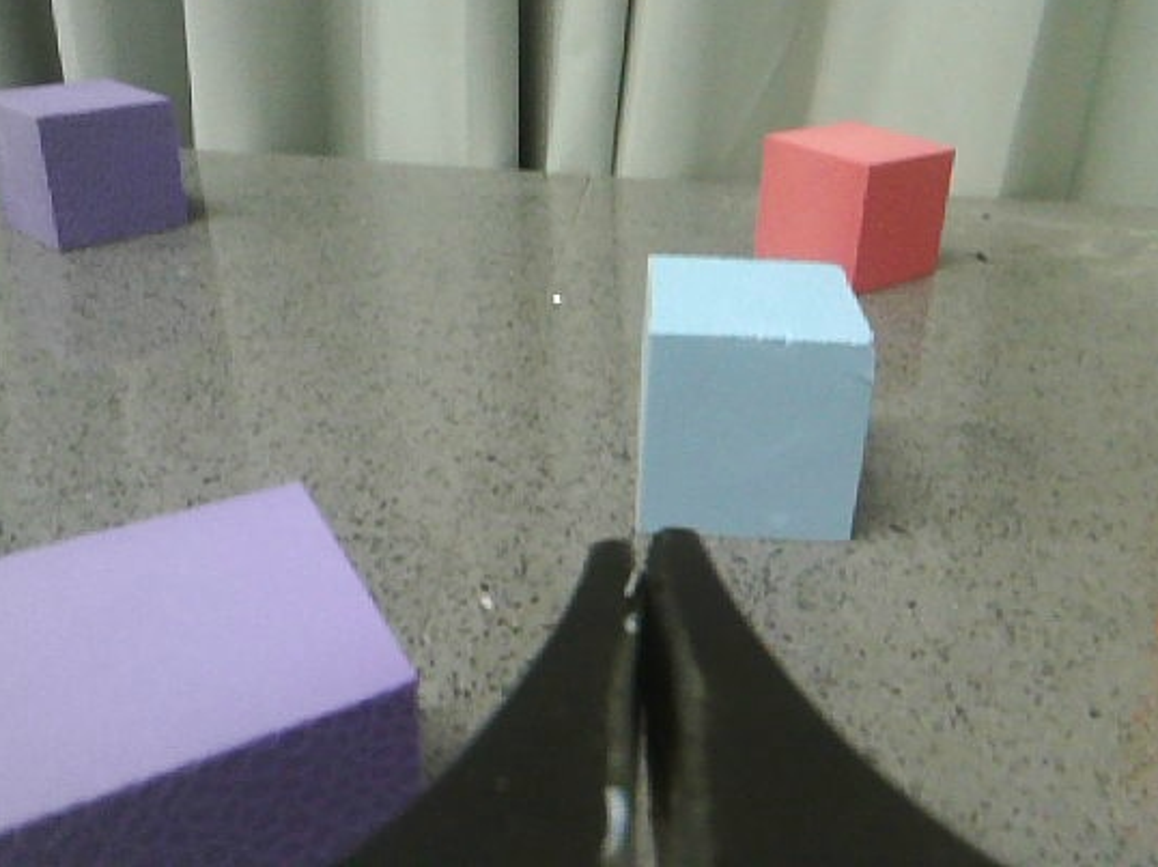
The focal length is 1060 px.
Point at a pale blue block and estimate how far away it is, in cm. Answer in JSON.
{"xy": [760, 362], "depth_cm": 27.3}
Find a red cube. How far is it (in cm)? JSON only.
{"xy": [855, 194], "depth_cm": 45.1}
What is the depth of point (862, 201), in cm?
45.0
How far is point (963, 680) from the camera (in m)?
0.244
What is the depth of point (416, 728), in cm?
15.5
